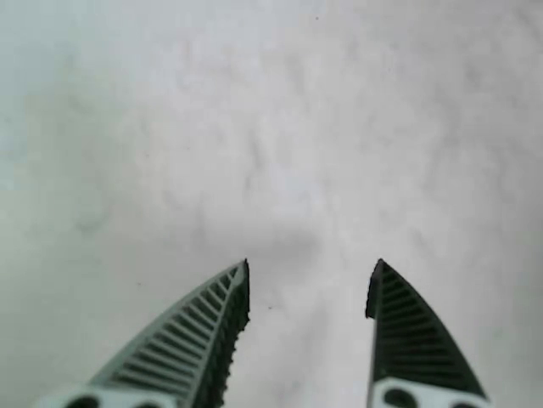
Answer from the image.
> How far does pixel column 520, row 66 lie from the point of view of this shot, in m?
I'd estimate 0.14 meters.
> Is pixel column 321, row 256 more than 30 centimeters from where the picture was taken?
No.
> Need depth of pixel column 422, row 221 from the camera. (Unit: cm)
Looks like 14 centimeters.
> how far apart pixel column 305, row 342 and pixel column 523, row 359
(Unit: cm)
Estimated: 8 centimeters.
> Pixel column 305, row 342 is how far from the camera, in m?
It's roughly 0.15 meters from the lens.
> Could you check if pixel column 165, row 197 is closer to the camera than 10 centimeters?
No.
